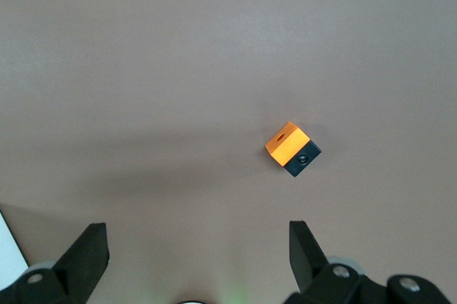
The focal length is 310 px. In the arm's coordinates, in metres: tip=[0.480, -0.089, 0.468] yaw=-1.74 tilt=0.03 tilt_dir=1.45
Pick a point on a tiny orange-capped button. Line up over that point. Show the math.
Tiny orange-capped button: at (290, 139)
Spot straight below the gripper: (218, 115)
Error right in the image ≈ 0.132 m
Error up in the image ≈ -0.036 m
Image right, in the arm's axes = (cos(yaw), sin(yaw)) = (cos(-1.74), sin(-1.74)) = (-0.168, -0.986)
Image up, in the arm's axes = (-sin(yaw), cos(yaw)) = (0.986, -0.168)
Move = error right · image right + error up · image up = 0.132 · (-0.168, -0.986) + (-0.036) · (0.986, -0.168) = (-0.058, -0.124) m
New position = tip + move = (0.480, -0.089) + (-0.058, -0.124) = (0.422, -0.213) m
Length of the move = √((-0.058)² + (-0.124)²) = 0.137 m
Lined up already (within 0.02 m)? 0.137 ≥ 0.02, so no
